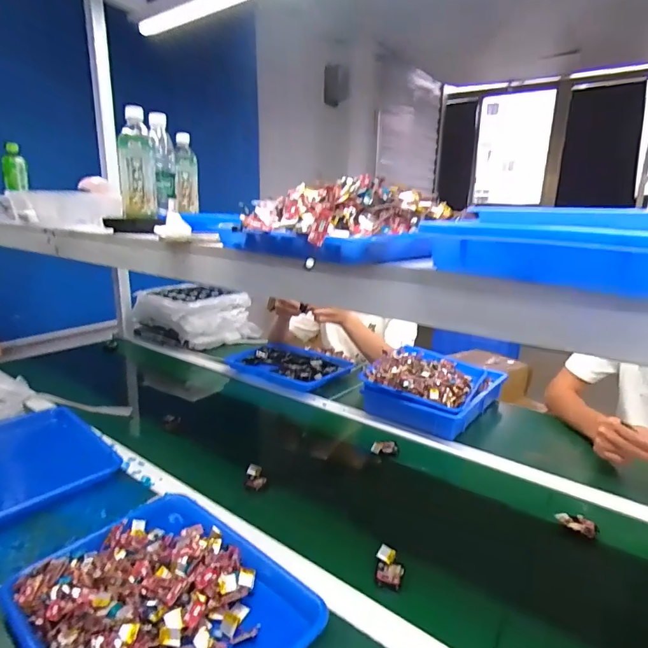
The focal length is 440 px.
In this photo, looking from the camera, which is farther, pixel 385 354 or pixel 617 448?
pixel 385 354

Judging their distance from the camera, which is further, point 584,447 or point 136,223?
point 584,447

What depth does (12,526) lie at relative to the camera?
64.5 cm

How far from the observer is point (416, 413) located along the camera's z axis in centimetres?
91.9

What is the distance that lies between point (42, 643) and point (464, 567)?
0.58 metres

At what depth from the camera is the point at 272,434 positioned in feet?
4.12

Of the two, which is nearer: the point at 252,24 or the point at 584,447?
the point at 584,447

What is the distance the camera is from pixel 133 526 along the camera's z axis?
2.024 feet

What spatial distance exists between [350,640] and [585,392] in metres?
0.90

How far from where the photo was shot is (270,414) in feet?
4.10

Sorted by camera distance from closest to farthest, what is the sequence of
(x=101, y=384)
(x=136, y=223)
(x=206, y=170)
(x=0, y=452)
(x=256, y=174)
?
(x=136, y=223)
(x=0, y=452)
(x=101, y=384)
(x=206, y=170)
(x=256, y=174)

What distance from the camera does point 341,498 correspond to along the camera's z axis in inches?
28.71

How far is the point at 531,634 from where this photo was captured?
494 mm

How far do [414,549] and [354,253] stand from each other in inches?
21.26

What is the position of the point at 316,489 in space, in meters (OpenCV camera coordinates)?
(-0.012, 0.276, 0.730)

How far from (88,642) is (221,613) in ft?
0.44

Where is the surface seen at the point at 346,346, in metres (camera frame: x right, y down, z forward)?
(0.070, 0.070, 1.364)

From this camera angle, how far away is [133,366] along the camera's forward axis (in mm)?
1491

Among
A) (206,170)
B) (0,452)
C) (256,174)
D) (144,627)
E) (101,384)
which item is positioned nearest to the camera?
(144,627)

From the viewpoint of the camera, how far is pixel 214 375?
143.3cm

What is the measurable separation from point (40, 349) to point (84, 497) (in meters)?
1.26

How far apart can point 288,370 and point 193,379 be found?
377mm

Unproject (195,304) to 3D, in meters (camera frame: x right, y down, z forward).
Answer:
(-0.398, -0.060, 1.353)
